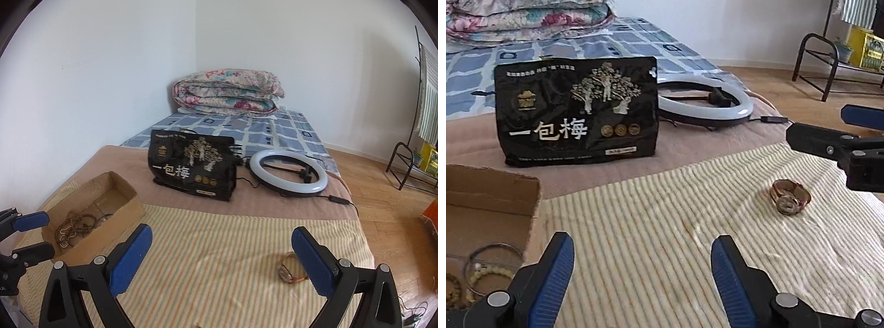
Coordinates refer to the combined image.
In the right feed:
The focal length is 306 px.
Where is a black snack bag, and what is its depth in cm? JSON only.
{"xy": [577, 113], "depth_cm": 42.8}
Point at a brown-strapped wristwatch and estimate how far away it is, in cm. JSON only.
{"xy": [791, 197], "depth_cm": 38.7}
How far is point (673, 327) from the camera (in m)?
0.258
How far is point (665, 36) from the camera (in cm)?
123.1
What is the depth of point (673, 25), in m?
1.687
